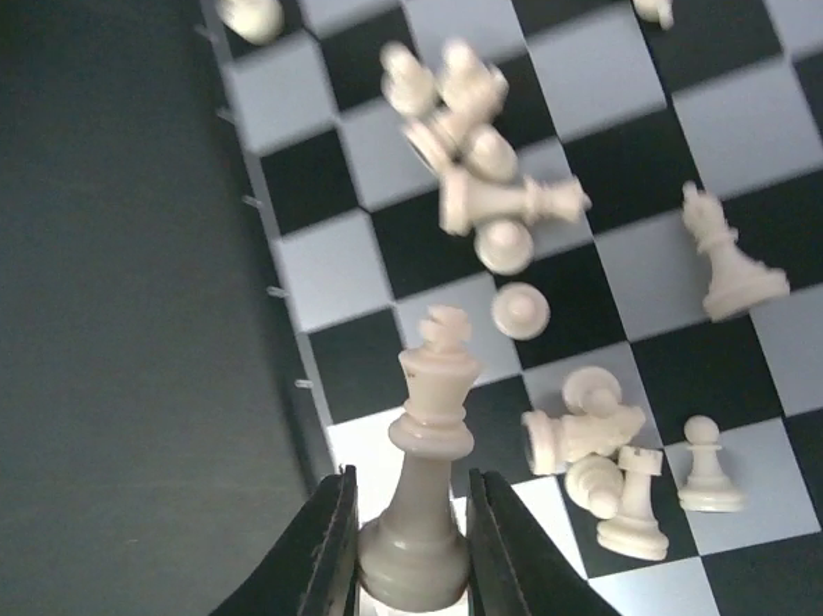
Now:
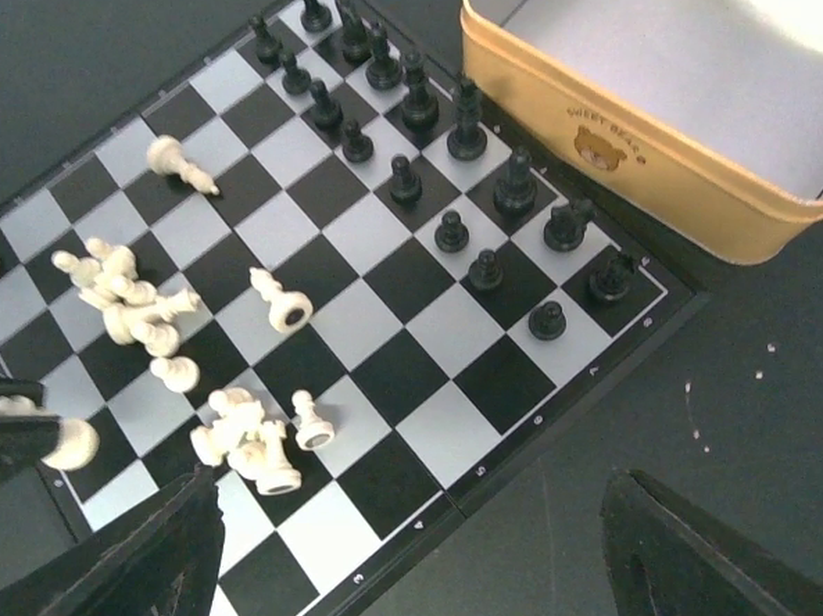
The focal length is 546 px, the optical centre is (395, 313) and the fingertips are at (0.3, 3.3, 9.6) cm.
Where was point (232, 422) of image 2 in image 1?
[593, 429]
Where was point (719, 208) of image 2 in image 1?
out of view
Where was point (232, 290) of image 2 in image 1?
[637, 207]
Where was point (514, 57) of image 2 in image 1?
out of view
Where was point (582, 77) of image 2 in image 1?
out of view
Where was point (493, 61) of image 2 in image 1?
out of view
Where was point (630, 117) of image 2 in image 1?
out of view
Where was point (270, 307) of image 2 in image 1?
[709, 271]
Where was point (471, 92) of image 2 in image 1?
out of view
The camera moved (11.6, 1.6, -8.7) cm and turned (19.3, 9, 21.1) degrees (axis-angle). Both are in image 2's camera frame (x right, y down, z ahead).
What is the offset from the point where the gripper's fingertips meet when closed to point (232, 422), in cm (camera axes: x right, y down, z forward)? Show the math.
In image 1: (593, 429)
Lens distortion: small
Corrected for the turn = (593, 429) rotated by (-19.3, -9, -21.1) degrees = (583, 554)
Shift in x = 583 - 232 = 351 px
Pixels from centre = 583 - 395 = 188 px
Depth = (focal length * move right - pixels from centre * move ahead) / shift = (546 * 11.6 - 188 * (-8.7)) / 351 = (6333.6 - (-1635.6)) / 351 = 7969.2 / 351 = 22.7 cm
Right of the camera = (x - centre x) * depth / focal length = (232 - 395) * 22.7 / 546 = -6.8 cm
Down from the camera = (y - centre y) * depth / focal length = (422 - 313) * 22.7 / 546 = 4.5 cm
From the fingertips = (right, down, depth) - fingertips = (-6.8, 4.5, 22.7) - (0.3, 3.3, 9.6) = (-7.1, 1.2, 13.1) cm
Between the fingers? no
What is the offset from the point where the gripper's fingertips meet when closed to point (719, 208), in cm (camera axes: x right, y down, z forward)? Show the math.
In image 1: out of view, so can't triangulate
Depth ~ 22.3 cm
Right of the camera ~ 13.4 cm
Down from the camera ~ -4.4 cm
From the fingertips = (right, down, depth) - fingertips = (13.4, -4.4, 22.3) - (0.3, 3.3, 9.6) = (13.1, -7.7, 12.7) cm
Between the fingers? no
